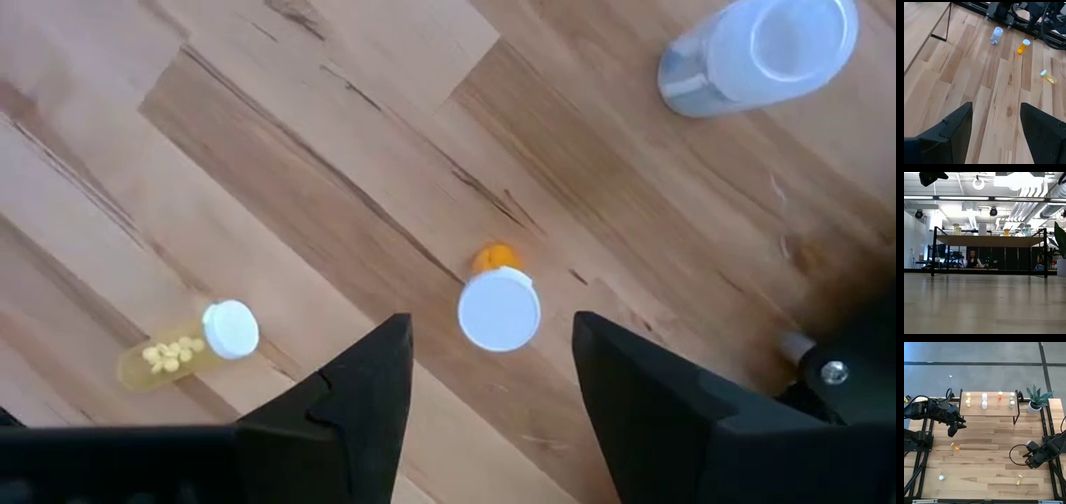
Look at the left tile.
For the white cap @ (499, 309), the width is 1.0 inches.
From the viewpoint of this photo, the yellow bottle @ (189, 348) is 8.9 inches away.
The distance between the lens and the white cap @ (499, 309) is 5.7 inches.
